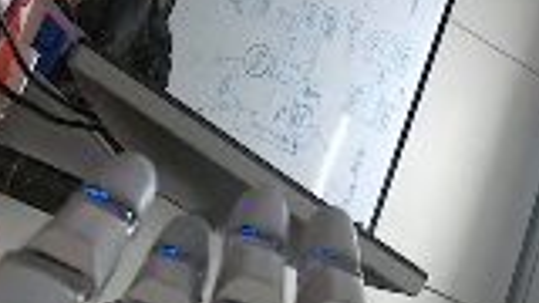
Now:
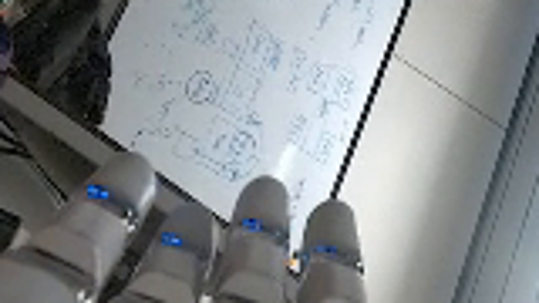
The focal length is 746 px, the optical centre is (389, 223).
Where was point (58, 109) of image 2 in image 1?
[134, 78]
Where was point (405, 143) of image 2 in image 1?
[465, 109]
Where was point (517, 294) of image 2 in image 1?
out of view
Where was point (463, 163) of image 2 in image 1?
[523, 128]
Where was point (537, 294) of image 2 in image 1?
out of view
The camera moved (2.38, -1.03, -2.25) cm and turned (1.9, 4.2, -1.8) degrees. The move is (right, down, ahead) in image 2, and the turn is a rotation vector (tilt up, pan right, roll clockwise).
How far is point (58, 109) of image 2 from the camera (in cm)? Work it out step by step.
Same point in image 1: (134, 78)
Lens distortion: small, but non-square pixels can throw off triangulation
Estimated depth ≈ 65.3 cm
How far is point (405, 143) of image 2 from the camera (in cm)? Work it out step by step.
Same point in image 1: (465, 109)
Lens distortion: small, but non-square pixels can throw off triangulation
Estimated depth ≈ 279.2 cm
